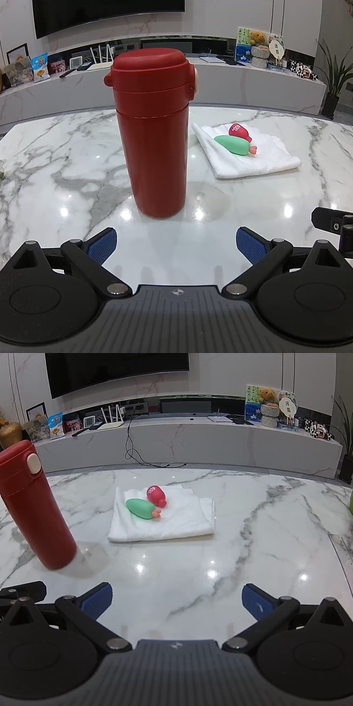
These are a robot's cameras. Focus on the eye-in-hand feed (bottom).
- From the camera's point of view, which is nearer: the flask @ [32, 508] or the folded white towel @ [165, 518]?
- the flask
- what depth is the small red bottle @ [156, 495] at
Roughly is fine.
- about 33 centimetres
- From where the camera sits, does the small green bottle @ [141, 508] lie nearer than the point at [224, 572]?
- no
